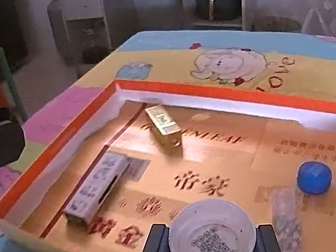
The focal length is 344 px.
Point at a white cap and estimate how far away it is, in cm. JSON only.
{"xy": [211, 247], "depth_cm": 11.9}
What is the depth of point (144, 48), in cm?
56.5
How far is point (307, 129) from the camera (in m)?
0.347
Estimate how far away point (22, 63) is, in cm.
258.0
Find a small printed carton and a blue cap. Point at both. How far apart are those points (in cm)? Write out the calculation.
Small printed carton: at (97, 191), depth ≈ 28.1 cm
Blue cap: at (313, 178), depth ≈ 27.5 cm
Difference across the image ≈ 18.3 cm
Depth difference = 28.1 − 27.5 = 0.6 cm
Total distance = √(difference across the image² + depth difference²) = √(18.3² + 0.6²) = 18.3 cm
